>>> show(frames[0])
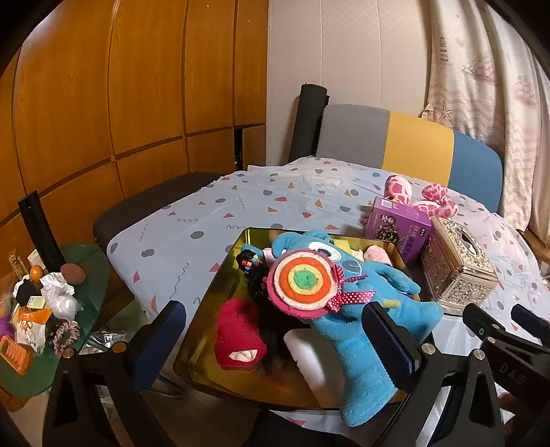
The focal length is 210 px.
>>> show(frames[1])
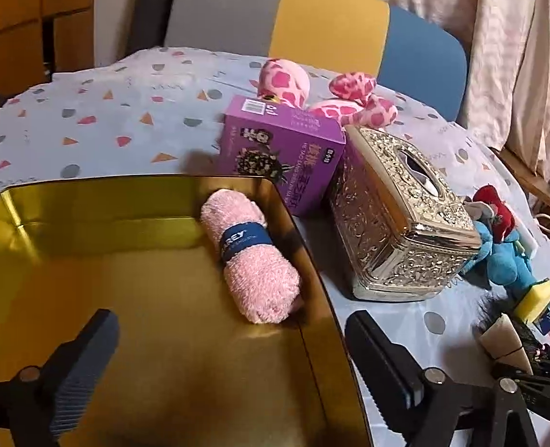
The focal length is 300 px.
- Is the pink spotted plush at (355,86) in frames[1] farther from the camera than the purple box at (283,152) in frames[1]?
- yes
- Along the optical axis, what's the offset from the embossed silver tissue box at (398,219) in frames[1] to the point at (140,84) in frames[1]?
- 0.289 meters
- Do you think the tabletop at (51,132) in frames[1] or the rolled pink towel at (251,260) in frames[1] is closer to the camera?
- the rolled pink towel
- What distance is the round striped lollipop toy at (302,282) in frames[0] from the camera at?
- 0.157 meters
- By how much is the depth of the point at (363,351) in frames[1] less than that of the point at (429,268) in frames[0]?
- 0.203 meters
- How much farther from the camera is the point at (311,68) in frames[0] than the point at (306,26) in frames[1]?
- 0.223 meters
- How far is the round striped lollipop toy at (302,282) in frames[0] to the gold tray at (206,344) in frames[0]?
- 0.163 meters
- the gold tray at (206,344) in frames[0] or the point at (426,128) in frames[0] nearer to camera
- the gold tray at (206,344) in frames[0]
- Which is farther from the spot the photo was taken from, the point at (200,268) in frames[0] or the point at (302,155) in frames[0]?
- the point at (302,155) in frames[0]
